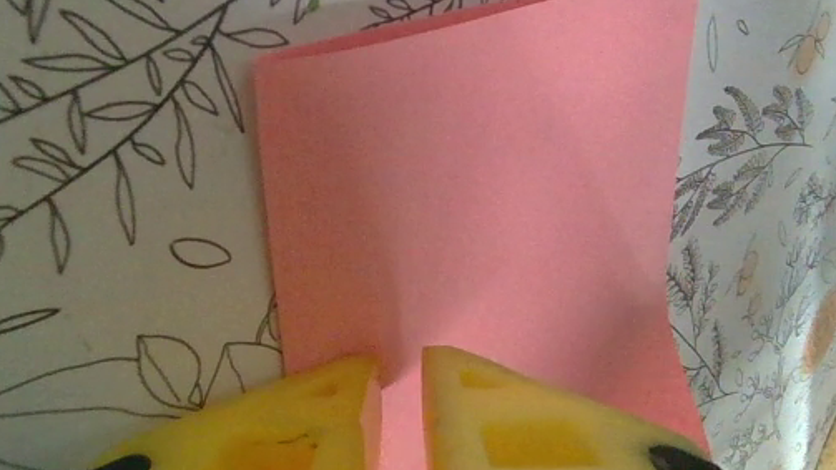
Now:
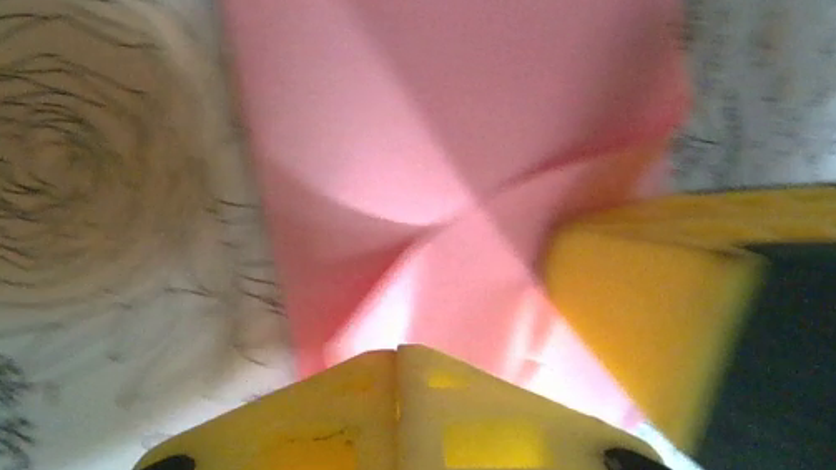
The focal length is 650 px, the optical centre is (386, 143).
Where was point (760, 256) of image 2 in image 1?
moved
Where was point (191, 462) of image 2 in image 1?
on the gripper
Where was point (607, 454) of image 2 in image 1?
on the gripper
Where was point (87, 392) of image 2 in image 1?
out of view
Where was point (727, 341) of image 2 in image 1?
out of view
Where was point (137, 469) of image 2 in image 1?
on the gripper
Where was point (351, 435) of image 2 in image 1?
on the gripper
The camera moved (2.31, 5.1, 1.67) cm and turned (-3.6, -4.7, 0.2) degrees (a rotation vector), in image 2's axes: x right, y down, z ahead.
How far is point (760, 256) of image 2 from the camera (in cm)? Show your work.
In image 1: it moved, so can't triangulate
Estimated depth ≈ 9.7 cm
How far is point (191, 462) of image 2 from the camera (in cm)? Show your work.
In image 1: it moves with the camera, so can't triangulate
Estimated depth ≈ 6.3 cm
